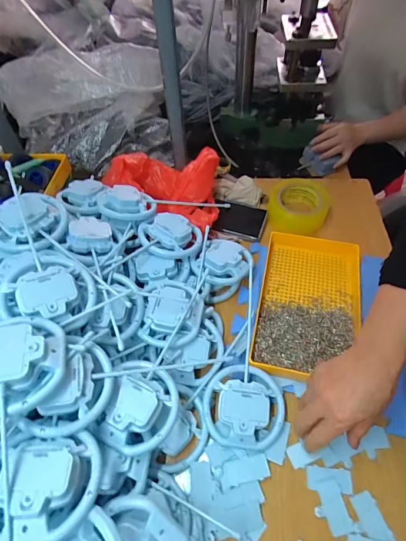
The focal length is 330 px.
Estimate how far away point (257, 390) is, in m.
0.459
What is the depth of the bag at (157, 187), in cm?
62.5
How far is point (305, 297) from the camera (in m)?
0.487
